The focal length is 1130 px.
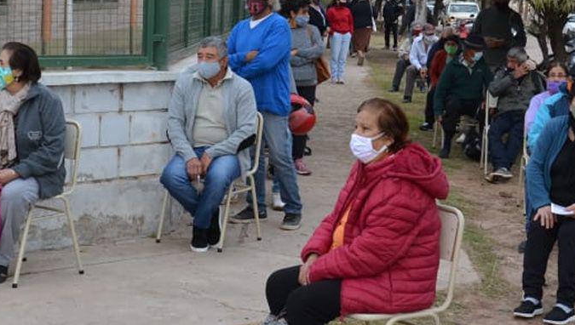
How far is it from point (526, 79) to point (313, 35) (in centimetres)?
226

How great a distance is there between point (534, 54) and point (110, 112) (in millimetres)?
29055

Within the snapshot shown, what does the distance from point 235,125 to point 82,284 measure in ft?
5.63

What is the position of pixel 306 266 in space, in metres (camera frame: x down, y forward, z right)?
(0.47, 5.11, 0.08)

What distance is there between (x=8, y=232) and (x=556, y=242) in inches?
135

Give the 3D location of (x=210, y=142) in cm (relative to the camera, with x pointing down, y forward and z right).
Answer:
(-14, 806, -55)

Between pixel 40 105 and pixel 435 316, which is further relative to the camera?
pixel 40 105

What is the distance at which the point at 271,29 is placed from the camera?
8687mm

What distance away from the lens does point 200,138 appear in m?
8.06

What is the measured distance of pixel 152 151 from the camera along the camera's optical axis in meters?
8.32

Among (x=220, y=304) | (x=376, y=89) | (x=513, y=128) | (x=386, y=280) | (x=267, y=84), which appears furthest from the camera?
(x=376, y=89)

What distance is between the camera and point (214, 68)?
312 inches

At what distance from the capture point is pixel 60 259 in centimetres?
769

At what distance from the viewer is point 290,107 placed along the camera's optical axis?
29.8 ft

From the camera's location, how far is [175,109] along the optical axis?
8.03m

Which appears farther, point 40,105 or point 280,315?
point 40,105

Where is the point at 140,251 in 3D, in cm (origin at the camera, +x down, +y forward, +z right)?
(63, 798, -103)

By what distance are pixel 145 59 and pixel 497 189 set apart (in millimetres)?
4521

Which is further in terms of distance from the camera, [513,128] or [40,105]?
[513,128]

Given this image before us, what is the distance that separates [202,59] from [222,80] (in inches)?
9.3

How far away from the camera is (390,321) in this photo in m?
4.90

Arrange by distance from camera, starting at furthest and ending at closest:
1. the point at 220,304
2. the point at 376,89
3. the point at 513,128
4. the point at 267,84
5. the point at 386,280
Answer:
the point at 376,89, the point at 513,128, the point at 267,84, the point at 220,304, the point at 386,280

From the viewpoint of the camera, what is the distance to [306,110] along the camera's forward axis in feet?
32.6
